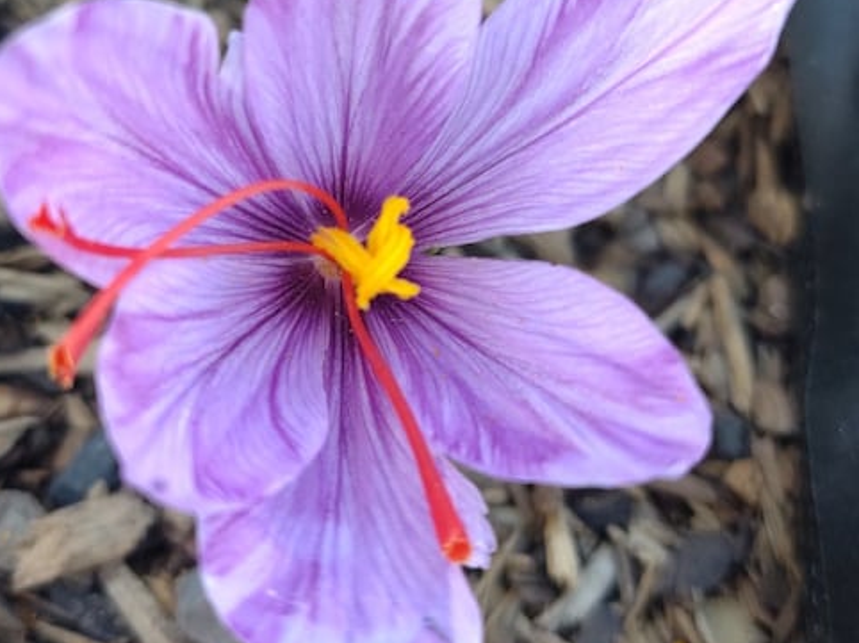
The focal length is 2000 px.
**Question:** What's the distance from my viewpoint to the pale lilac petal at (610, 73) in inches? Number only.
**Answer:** 6.5

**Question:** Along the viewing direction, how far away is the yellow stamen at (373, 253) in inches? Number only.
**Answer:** 6.8

